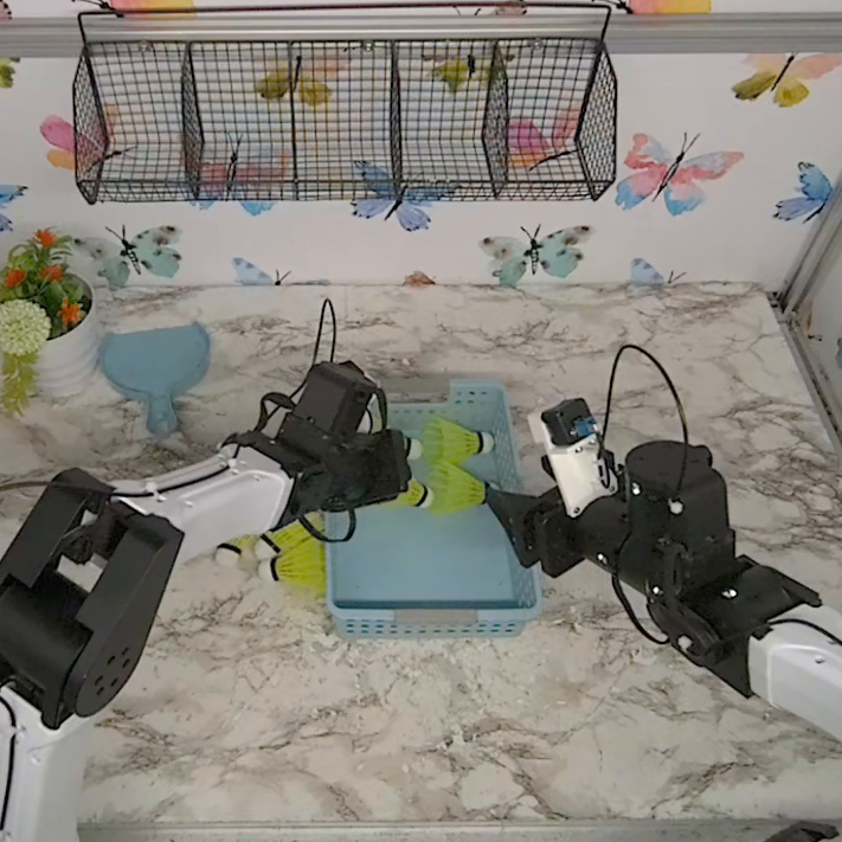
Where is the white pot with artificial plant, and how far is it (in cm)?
(38, 310), 101.5 cm
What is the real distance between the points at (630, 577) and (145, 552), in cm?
38.4
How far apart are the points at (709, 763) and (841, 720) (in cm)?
35.2
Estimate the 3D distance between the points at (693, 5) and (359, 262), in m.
0.500
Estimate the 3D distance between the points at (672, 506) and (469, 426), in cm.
43.0
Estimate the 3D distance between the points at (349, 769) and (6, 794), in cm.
36.0
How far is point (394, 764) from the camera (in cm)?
84.8
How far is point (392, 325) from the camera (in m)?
1.211
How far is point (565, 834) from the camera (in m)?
0.822
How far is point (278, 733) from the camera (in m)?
0.869
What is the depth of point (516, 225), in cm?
118.7
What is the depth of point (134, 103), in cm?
99.6
